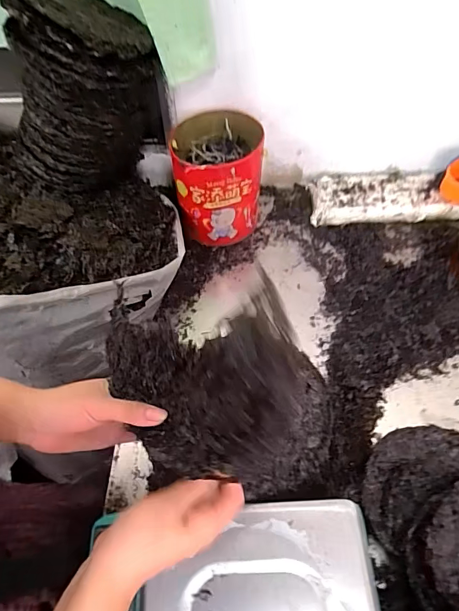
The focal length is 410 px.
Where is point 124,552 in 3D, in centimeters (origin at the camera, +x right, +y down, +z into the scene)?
(-7.4, 17.4, 26.1)

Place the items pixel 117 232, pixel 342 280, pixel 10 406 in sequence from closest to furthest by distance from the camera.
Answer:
pixel 10 406
pixel 117 232
pixel 342 280

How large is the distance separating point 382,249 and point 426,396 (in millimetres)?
312

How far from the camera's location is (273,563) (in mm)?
388

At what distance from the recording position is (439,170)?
0.911 meters

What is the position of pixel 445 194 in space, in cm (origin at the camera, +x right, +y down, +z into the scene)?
(43.4, -21.6, 87.8)

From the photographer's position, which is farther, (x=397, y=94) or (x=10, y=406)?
(x=397, y=94)

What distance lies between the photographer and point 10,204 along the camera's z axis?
2.332 ft

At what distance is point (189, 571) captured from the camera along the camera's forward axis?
0.385 metres

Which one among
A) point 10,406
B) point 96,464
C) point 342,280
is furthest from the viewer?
point 96,464

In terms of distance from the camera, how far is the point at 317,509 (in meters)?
0.419

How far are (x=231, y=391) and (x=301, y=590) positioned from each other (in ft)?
0.825

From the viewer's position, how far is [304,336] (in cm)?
73.8

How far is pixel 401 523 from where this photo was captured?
0.528 m

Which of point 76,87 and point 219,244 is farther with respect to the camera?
point 219,244

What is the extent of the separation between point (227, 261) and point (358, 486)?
0.488m

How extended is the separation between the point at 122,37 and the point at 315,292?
50.8 cm

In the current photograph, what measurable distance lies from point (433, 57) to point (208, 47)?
15.38 inches

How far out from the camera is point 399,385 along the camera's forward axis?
0.681 metres

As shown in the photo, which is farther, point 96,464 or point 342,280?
point 96,464

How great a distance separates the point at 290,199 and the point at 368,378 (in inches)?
17.75

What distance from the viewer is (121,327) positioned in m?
0.363

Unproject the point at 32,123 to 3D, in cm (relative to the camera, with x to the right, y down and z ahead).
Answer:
(-33.3, -30.1, 71.4)
